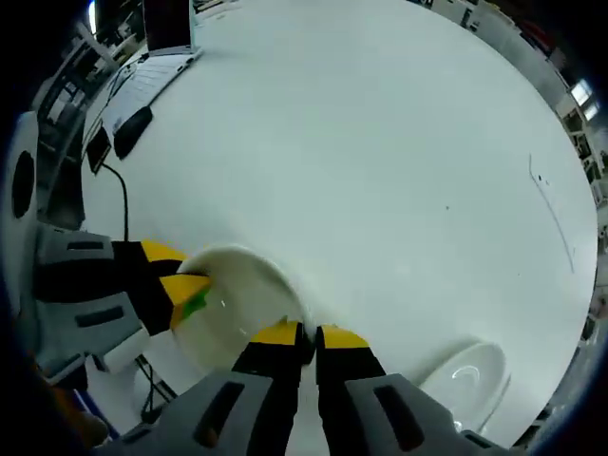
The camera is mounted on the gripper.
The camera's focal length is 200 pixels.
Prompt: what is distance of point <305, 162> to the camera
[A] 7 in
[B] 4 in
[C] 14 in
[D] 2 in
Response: A

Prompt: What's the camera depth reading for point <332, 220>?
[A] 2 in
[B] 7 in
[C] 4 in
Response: B

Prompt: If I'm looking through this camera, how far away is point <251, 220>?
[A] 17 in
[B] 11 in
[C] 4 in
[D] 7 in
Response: D

